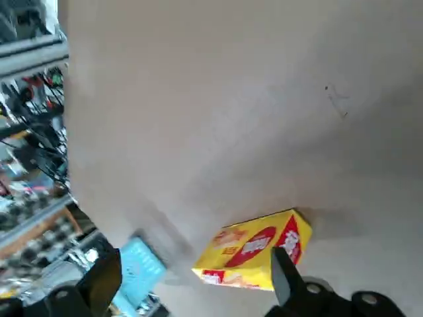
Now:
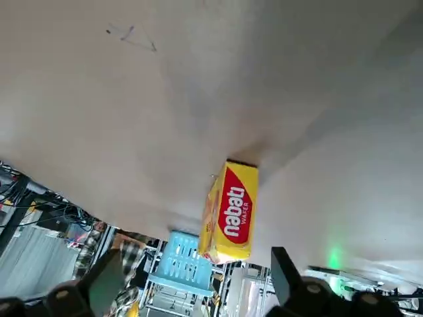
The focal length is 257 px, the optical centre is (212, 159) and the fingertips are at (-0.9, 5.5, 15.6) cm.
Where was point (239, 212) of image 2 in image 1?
[290, 252]
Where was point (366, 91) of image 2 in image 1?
out of view
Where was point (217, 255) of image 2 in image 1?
[249, 279]
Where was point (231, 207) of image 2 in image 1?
[285, 245]
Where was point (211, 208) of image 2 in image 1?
[241, 237]
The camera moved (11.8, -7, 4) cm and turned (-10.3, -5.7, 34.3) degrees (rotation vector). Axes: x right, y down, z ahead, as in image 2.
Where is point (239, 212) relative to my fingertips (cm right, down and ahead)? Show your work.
Match in image 1: (290, 252)
Lens distortion: small
Corrected for the turn = (290, 252) rotated by (10.3, 5.7, -34.3) degrees = (341, 141)
Disparity in x = 341 - 239 = 102 px
Pixels from centre = 341 - 212 = 129 px
Depth = (focal length * move right - pixels from centre * move ahead) / disparity = (257 * 11.8 - 129 * 4) / 102 = (3032.6 - 516) / 102 = 2516.6 / 102 = 24.7 cm
Right of the camera = (x - centre x) * depth / focal length = (239 - 212) * 24.7 / 257 = 2.6 cm
Down from the camera = (y - centre y) * depth / focal length = (212 - 159) * 24.7 / 257 = 5.1 cm
From the fingertips = (right, down, depth) - fingertips = (2.6, 5.1, 24.7) - (-0.9, 5.5, 15.6) = (3.5, -0.4, 9.1) cm
Would the fingertips close on that exact spot? no
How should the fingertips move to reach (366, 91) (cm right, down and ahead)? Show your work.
Match in image 1: out of view, so can't triangulate
Estimated depth ≈ 14.5 cm
Right of the camera = (x - centre x) * depth / focal length = (366 - 212) * 14.5 / 257 = 8.7 cm
Down from the camera = (y - centre y) * depth / focal length = (91 - 159) * 14.5 / 257 = -3.8 cm
From the fingertips = (right, down, depth) - fingertips = (8.7, -3.8, 14.5) - (-0.9, 5.5, 15.6) = (9.6, -9.3, -1.1) cm
Would the fingertips close on that exact spot? no
